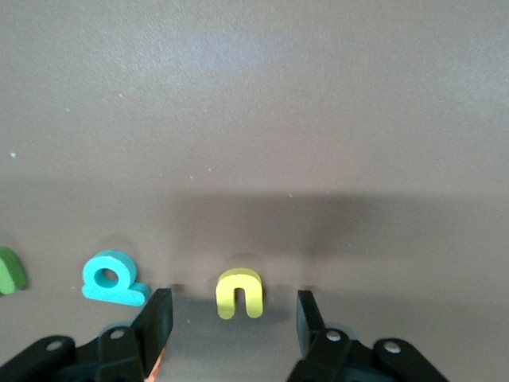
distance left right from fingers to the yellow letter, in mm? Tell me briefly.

5 mm to the right, more or less.

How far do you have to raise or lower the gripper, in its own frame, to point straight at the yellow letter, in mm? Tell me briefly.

19 mm up in the tool frame.

